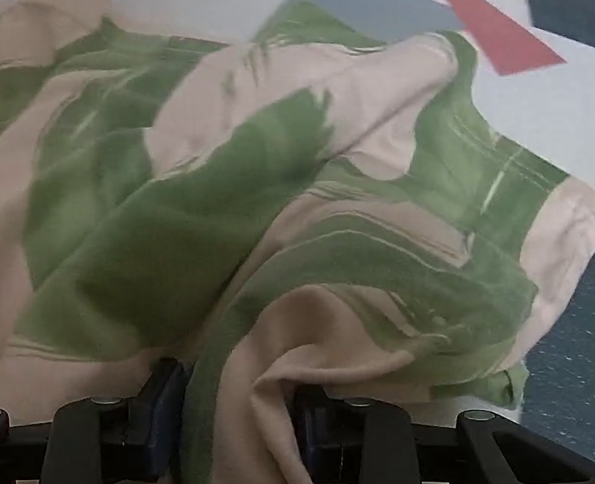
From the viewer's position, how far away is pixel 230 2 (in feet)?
0.98

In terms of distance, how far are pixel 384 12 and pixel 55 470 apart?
0.969 ft

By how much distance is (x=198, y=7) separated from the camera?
29.5 centimetres

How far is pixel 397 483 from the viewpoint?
0.234ft

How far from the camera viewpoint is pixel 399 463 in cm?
7.6

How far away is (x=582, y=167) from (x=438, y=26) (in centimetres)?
11.6

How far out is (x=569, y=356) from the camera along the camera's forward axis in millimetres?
186

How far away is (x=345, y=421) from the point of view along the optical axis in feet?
0.32

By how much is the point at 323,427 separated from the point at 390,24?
0.25 metres

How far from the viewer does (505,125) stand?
0.822ft

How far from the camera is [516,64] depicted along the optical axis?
0.28 metres

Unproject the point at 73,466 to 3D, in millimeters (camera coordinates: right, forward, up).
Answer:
(-31, 70, -32)

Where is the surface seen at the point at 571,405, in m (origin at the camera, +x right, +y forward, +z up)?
(0.099, 0.175, -0.057)

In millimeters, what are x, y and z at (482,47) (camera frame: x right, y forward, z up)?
(105, 285, 107)

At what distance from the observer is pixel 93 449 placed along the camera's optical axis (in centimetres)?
7.6
